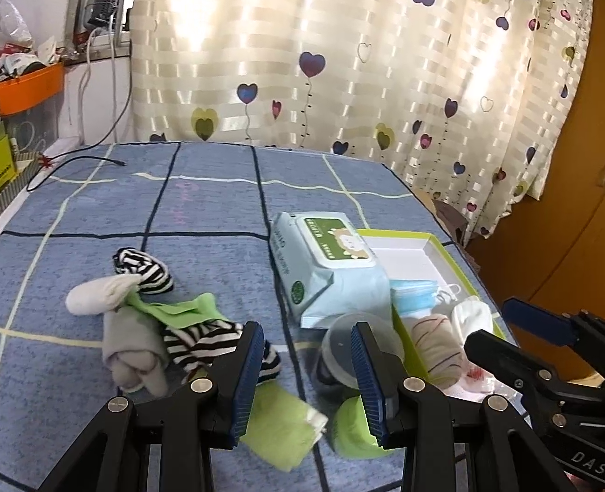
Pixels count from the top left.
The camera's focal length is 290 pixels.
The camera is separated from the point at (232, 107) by 551 mm.
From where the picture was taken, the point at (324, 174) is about 579 mm away.
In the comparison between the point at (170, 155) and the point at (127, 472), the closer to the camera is the point at (127, 472).
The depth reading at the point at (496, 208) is 887 mm.
